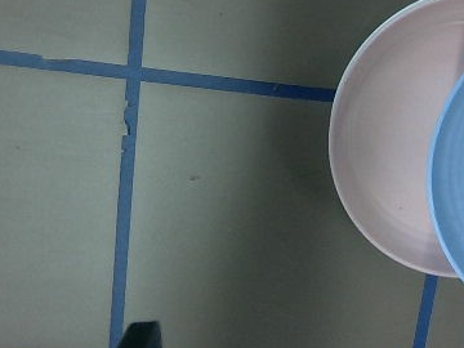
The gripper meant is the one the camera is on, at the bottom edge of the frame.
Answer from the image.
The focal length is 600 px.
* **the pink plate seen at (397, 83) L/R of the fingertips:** Right
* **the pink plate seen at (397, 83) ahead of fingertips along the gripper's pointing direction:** 27.2 cm
